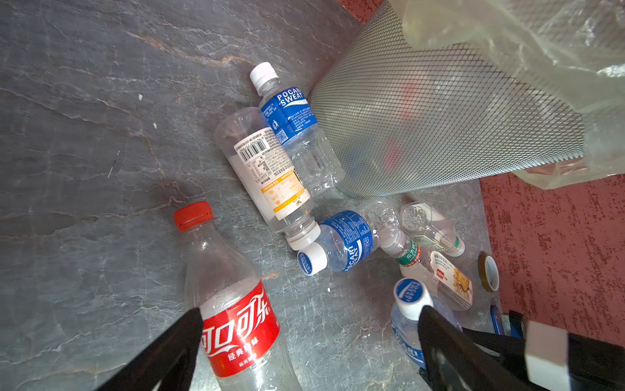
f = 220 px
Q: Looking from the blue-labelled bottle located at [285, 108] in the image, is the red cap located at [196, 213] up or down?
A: down
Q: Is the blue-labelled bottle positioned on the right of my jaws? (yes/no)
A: no
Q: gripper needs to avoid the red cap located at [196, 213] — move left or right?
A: right
